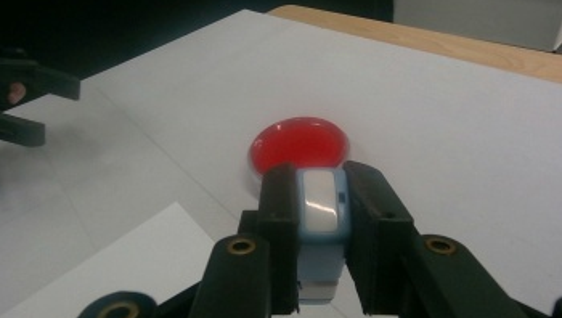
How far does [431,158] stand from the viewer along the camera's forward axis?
0.891 ft

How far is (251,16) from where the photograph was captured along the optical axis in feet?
1.967

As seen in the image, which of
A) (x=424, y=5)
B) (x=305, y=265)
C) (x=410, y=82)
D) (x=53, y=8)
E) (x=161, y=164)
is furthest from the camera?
(x=424, y=5)

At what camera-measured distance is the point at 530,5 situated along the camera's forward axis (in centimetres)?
136.0

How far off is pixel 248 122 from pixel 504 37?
5.143ft

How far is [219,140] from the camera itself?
34.2 centimetres

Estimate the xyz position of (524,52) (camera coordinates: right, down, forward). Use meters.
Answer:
(0.285, -0.125, 0.404)

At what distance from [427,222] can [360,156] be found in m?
0.082

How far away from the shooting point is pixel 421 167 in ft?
0.871

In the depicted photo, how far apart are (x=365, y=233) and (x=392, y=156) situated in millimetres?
215

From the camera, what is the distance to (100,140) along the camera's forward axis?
0.383 metres

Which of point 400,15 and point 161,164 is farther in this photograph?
point 400,15

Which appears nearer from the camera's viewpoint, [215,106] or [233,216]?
[233,216]

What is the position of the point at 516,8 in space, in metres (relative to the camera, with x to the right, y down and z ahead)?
(0.944, -0.603, 1.391)

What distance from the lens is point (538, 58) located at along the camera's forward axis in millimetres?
387

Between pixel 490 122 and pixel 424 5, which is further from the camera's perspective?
pixel 424 5

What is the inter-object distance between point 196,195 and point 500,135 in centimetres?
25.1

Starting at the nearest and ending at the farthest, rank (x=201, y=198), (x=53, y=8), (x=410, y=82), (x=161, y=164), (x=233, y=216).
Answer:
(x=233, y=216), (x=201, y=198), (x=161, y=164), (x=410, y=82), (x=53, y=8)

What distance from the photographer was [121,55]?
1.953ft

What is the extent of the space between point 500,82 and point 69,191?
0.417 metres

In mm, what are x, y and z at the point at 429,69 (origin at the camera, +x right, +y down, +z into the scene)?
(159, -95, 373)

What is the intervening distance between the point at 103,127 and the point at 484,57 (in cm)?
45.2

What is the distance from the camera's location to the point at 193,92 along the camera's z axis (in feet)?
1.410
